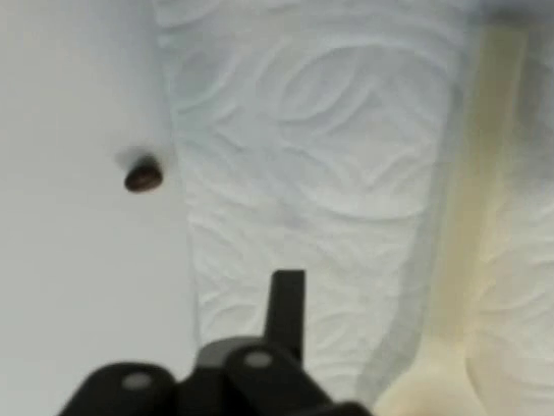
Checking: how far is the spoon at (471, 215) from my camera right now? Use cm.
Approx. 17.7 cm
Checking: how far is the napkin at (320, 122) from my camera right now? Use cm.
Approx. 17.1 cm
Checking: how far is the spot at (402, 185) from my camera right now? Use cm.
Approx. 17.6 cm
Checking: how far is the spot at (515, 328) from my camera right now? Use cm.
Approx. 19.6 cm
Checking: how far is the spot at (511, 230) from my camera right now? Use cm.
Approx. 17.7 cm
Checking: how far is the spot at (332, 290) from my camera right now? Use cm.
Approx. 20.2 cm
